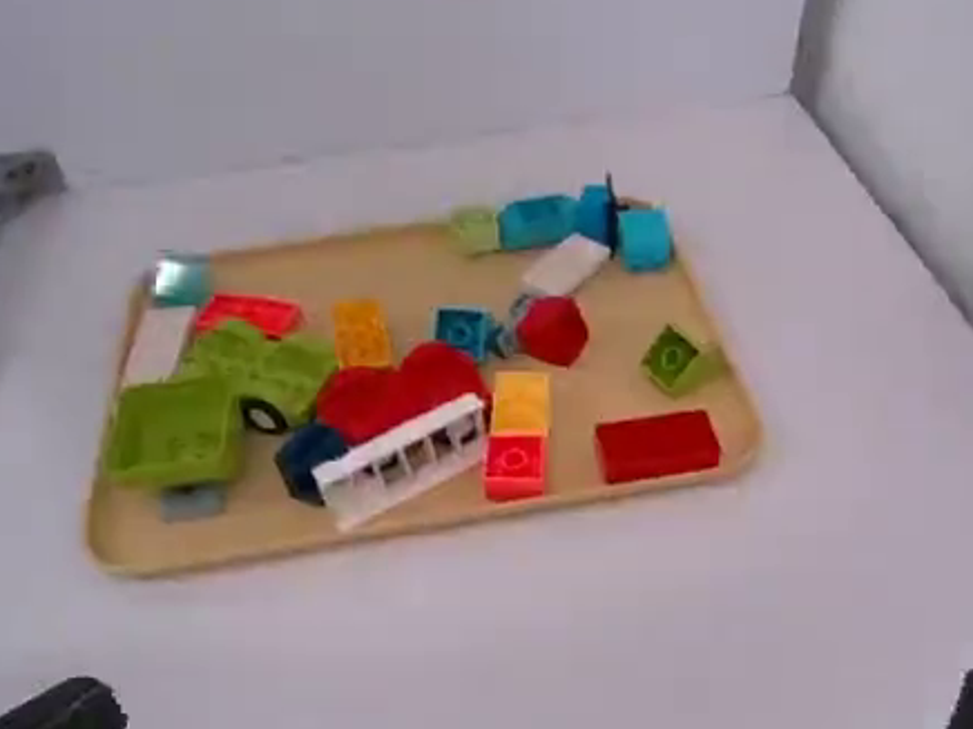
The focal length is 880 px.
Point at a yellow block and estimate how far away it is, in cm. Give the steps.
Pixel: (523, 391)
Opposite edges: (494, 403), (550, 403)
Apparent size = 550 - 494 = 56 px
Real size ≈ 3.2 cm
Depth = focal length * real size / apparent size = 880 * 3.2 / 56 = 50.3 cm
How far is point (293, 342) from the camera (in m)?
0.534
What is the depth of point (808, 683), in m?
0.409
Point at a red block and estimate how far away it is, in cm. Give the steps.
Pixel: (677, 442)
Opposite edges: (600, 454), (714, 437)
Apparent size = sqrt((714 - 600)^2 + (454 - 437)^2) = 115 px
Real size ≈ 6.4 cm
Depth = focal length * real size / apparent size = 880 * 6.4 / 115 = 49.0 cm
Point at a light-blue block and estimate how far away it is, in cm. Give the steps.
Pixel: (648, 248)
Opposite edges: (646, 208), (646, 270)
Apparent size = 270 - 208 = 62 px
Real size ≈ 4.3 cm
Depth = focal length * real size / apparent size = 880 * 4.3 / 62 = 61.0 cm
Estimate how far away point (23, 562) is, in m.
0.472
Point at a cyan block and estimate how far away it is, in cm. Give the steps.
Pixel: (534, 224)
Opposite edges: (501, 225), (574, 218)
Apparent size = sqrt((574 - 501)^2 + (225 - 218)^2) = 73 px
Real size ≈ 5.3 cm
Depth = focal length * real size / apparent size = 880 * 5.3 / 73 = 63.9 cm
